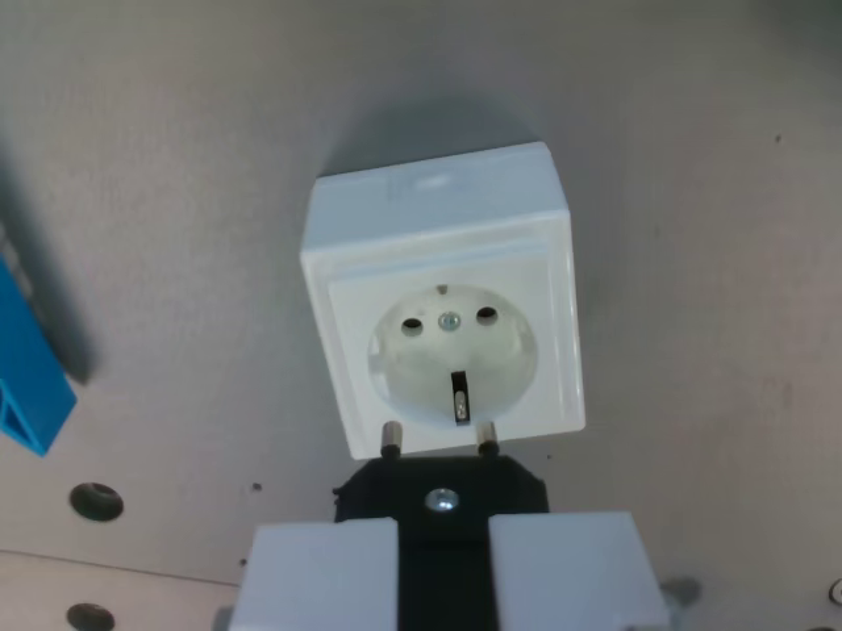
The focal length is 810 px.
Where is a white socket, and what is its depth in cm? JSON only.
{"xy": [437, 262], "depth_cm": 17.6}
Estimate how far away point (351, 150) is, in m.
0.211
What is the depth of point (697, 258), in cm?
22.6
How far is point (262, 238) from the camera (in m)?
0.224
